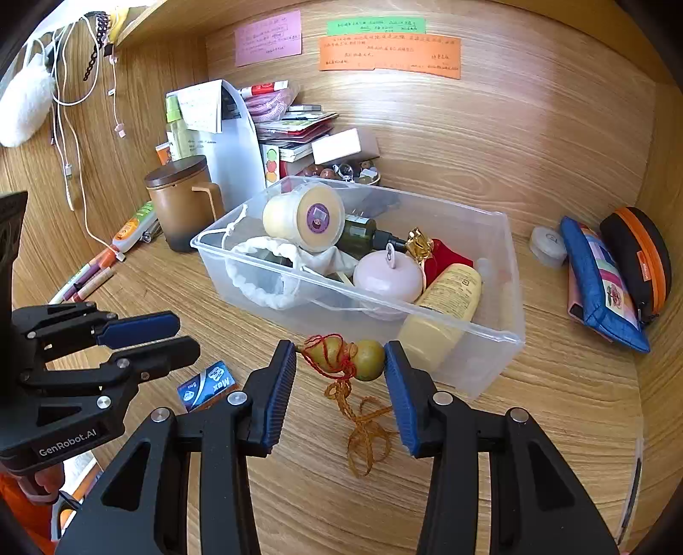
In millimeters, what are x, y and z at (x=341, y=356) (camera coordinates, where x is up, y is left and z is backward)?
(-31, -2, -111)

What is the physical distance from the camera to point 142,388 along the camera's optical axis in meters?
0.174

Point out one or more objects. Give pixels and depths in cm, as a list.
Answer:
- tabletop (533, 405): 15.4 cm
- little gourd charm (343, 356): 11.1 cm

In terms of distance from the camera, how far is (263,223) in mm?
266

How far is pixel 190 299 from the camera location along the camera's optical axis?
10.10 inches

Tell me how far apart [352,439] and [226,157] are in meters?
0.389

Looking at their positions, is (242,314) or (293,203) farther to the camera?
(242,314)

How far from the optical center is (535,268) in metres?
0.279

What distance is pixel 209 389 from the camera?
17.1 centimetres

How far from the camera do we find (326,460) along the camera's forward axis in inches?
5.67

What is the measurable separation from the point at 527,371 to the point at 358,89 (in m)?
0.410

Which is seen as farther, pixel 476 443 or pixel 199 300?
pixel 199 300

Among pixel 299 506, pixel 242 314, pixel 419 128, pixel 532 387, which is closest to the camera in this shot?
pixel 299 506

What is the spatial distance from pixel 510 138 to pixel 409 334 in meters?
0.313

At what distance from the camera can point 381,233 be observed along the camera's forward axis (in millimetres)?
271

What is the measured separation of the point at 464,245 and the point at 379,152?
0.204m

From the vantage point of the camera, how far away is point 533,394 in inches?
6.35

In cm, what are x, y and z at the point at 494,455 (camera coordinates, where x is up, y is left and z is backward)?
(-5.5, -5.1, -6.1)
